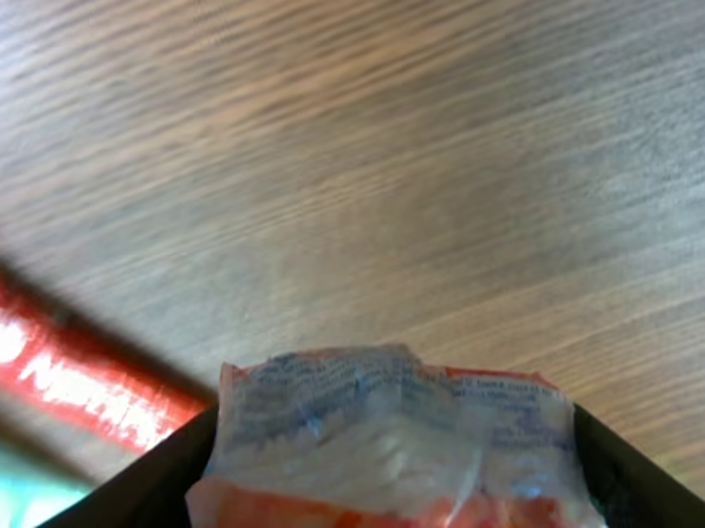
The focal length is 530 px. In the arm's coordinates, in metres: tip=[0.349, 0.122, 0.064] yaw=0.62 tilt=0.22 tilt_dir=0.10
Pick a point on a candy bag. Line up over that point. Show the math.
Candy bag: pixel (374, 439)
Spot straight below the gripper: (349, 219)
Offset right in the picture: about -0.006 m (measured in the arm's xy plane; from this camera angle, the point appears right of the landing spot)
Offset up in the picture: about 0.019 m (measured in the arm's xy plane; from this camera angle, the point appears below the landing spot)
Picture right, in the arm's axes = (cos(yaw), sin(yaw)) = (cos(0.62), sin(0.62)) = (0.814, 0.581)
Picture up, in the arm's axes = (-sin(yaw), cos(yaw)) = (-0.581, 0.814)
Move = offset right * picture right + offset up * picture up = -0.006 * (0.814, 0.581) + 0.019 * (-0.581, 0.814) = (-0.016, 0.012) m
Goal = tip + move = (0.349, 0.122) + (-0.016, 0.012) = (0.333, 0.134) m
Distance to move = sqrt((-0.016)^2 + 0.012^2) = 0.02000 m
Lined up to begin with (within 0.02 m)? 0.02000 >= 0.02, so no
